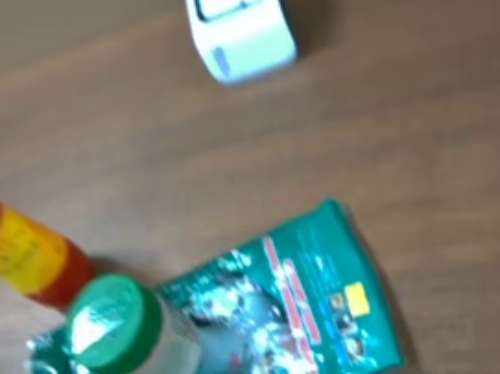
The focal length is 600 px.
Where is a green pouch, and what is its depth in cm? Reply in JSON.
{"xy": [281, 301], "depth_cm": 43.2}
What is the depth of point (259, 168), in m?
0.53
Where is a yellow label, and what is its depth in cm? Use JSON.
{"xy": [23, 251], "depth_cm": 47.4}
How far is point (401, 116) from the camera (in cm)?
49.6
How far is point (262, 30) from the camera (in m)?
0.55
